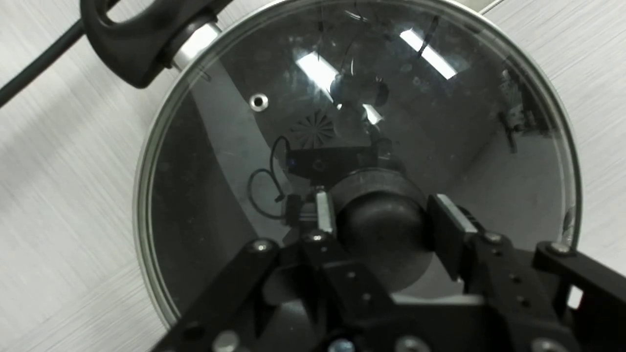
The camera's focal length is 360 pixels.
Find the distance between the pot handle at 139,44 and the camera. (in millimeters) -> 196
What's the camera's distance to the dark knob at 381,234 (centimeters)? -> 15.5
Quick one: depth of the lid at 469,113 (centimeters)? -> 20.4
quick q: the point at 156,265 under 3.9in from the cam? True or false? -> False
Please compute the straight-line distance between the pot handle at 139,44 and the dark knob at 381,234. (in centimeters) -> 16.3
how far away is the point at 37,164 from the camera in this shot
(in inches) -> 11.6
